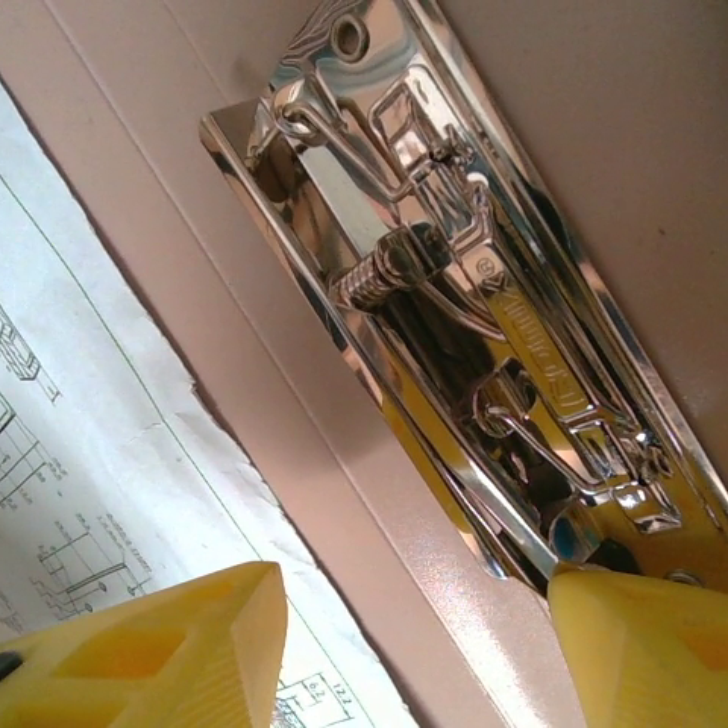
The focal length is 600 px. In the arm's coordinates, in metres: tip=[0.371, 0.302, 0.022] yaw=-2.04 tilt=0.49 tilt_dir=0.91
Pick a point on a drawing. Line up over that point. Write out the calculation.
Drawing: pixel (15, 352)
Going straight down, the gripper lands at: (454, 555)
Error right in the picture ~ -0.117 m
Error up in the picture ~ 0.020 m
Picture right, in the arm's axes = (cos(yaw), sin(yaw)) = (cos(-2.04), sin(-2.04)) = (-0.452, -0.892)
Picture up, in the arm's axes = (-sin(yaw), cos(yaw)) = (0.892, -0.452)
Move = error right * picture right + error up * picture up = -0.117 * (-0.452, -0.892) + 0.020 * (0.892, -0.452) = (0.071, 0.095) m
New position = tip + move = (0.371, 0.302) + (0.071, 0.095) = (0.442, 0.397) m
Distance to move = sqrt(0.071**2 + 0.095**2) = 0.119 m
Lined up to begin with (within 0.02 m)? 0.119 >= 0.02, so no
